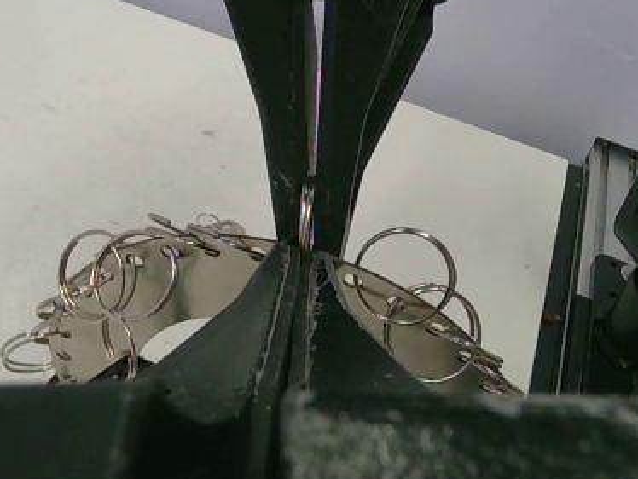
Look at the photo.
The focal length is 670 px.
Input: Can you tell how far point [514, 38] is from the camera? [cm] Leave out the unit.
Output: 68.0
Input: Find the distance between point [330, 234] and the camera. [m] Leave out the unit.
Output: 0.154
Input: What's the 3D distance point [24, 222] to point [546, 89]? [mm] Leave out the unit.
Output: 524
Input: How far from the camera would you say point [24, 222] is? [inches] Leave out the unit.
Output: 18.9
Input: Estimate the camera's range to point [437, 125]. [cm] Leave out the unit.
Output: 69.0
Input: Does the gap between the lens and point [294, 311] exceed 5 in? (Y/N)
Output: N
